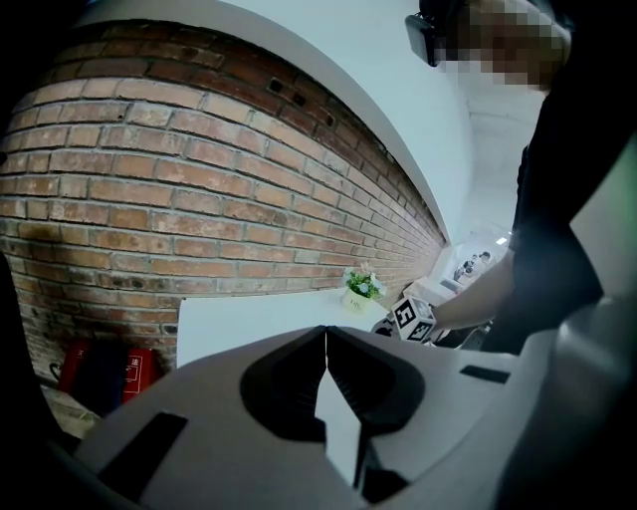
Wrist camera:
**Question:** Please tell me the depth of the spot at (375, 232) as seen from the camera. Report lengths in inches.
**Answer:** 31 in

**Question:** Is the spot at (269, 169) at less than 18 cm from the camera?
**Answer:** No

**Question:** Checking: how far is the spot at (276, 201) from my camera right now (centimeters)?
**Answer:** 42 cm

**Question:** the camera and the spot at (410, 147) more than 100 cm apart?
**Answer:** No

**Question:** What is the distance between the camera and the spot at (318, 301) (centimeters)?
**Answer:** 61 cm

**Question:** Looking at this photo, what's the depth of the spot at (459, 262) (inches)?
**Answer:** 118 in

